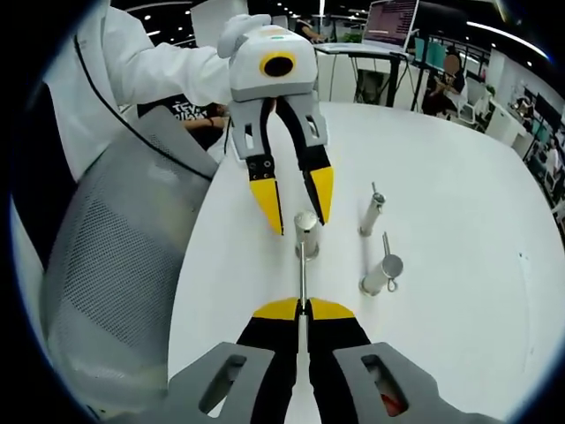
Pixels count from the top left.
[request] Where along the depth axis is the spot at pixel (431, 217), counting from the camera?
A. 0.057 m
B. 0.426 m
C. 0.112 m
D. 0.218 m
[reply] D. 0.218 m
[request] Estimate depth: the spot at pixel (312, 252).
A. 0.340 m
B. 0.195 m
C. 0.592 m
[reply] B. 0.195 m
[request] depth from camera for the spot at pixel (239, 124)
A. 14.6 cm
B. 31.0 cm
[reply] A. 14.6 cm
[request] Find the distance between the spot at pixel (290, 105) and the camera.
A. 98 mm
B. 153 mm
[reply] B. 153 mm
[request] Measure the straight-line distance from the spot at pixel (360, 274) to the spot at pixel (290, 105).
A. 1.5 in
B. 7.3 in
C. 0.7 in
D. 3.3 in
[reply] B. 7.3 in
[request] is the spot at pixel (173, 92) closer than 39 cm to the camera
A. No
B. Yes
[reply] B. Yes
